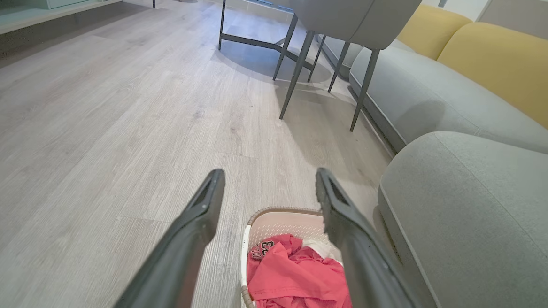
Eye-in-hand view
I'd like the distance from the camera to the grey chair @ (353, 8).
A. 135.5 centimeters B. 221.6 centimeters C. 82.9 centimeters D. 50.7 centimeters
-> C
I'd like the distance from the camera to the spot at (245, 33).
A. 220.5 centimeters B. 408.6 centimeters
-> A
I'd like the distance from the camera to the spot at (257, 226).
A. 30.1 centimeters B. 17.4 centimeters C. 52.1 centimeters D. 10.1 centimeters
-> C
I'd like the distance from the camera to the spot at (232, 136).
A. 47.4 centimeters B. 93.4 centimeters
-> B
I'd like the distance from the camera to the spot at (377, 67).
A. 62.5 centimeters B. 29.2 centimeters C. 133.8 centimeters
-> C
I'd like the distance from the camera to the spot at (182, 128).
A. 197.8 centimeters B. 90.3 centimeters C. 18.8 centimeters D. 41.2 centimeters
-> B
